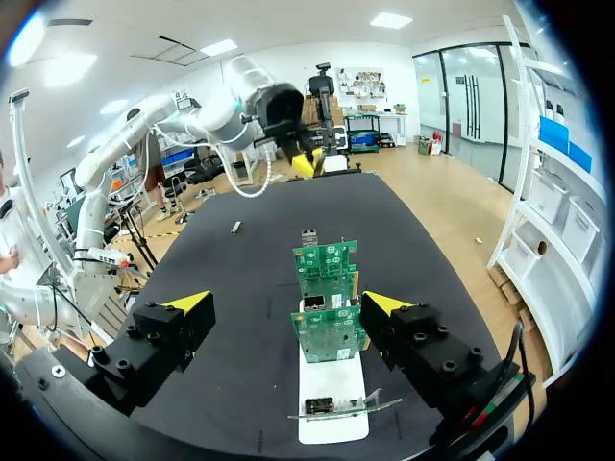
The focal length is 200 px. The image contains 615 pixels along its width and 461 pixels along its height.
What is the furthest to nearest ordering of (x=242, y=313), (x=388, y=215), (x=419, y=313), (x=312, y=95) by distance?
(x=312, y=95), (x=388, y=215), (x=242, y=313), (x=419, y=313)

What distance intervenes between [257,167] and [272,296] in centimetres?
301.2

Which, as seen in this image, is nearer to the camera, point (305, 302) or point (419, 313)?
point (419, 313)

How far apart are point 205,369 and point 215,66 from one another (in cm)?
447.9

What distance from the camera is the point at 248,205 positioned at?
650mm

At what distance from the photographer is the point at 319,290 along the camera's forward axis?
232 mm

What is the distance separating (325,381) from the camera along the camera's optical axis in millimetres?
190

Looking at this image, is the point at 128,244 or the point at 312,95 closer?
the point at 312,95

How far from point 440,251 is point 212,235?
0.56 metres

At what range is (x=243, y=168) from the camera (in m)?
2.77

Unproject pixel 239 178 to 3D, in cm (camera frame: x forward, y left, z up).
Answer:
(280.1, 79.4, 66.1)

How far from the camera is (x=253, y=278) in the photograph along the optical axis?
0.38 m

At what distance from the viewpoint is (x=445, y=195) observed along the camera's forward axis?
71.69 inches

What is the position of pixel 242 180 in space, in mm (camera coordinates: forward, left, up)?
(2790, 747, 629)

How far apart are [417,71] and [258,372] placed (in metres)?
5.11

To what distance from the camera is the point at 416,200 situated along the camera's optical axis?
1.84m

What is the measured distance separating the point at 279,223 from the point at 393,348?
0.47 metres

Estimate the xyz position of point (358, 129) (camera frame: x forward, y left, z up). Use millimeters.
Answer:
(3442, -1219, 1813)

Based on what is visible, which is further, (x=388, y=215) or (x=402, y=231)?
(x=388, y=215)

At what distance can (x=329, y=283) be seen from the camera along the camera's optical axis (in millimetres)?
225

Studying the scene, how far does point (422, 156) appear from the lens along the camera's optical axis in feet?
9.85

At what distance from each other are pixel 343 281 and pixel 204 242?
414mm

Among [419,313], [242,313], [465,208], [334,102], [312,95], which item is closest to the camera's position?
[419,313]
